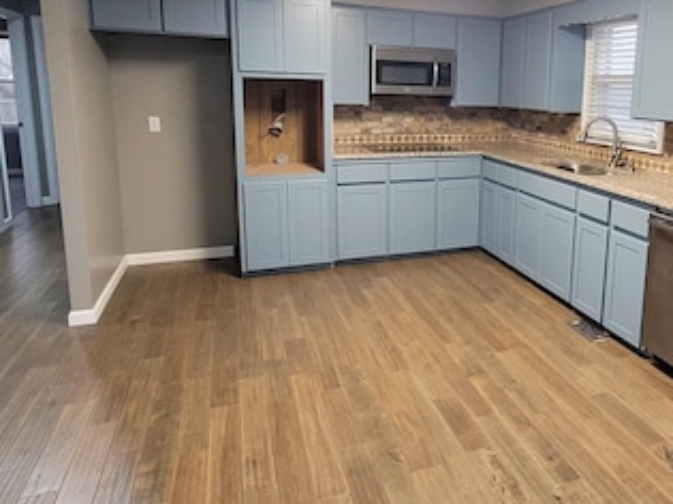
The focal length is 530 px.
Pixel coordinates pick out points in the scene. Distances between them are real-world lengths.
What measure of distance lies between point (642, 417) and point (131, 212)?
419 cm

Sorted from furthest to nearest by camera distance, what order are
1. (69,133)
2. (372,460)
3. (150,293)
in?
(150,293)
(69,133)
(372,460)

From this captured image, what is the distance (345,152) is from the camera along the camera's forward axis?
4.96 metres

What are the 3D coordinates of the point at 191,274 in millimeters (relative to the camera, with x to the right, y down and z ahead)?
(-1075, 130, 4783)

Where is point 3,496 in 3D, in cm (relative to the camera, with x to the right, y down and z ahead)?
(-116, 87, 249)

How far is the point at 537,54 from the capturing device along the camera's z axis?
4.18 m

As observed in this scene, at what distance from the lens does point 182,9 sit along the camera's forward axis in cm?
410

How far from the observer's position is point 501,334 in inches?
130

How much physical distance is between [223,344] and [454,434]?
5.20 ft

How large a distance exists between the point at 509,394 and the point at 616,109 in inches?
97.2

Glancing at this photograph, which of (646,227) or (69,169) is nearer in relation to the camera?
(646,227)

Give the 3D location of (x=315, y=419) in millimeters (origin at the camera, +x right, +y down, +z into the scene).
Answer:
(-46, 754, 2695)

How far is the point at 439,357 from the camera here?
3.10 meters

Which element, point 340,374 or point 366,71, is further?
point 366,71

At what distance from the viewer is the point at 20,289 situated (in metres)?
4.63

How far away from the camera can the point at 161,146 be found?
4.86 metres

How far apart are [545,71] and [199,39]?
9.63 ft

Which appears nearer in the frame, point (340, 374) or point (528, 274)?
point (340, 374)

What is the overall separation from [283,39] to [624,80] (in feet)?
8.81

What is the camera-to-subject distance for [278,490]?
7.53 ft

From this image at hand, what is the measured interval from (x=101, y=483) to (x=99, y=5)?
10.2ft

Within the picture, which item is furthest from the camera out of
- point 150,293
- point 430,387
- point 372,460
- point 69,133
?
point 150,293

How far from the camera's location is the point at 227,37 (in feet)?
13.9
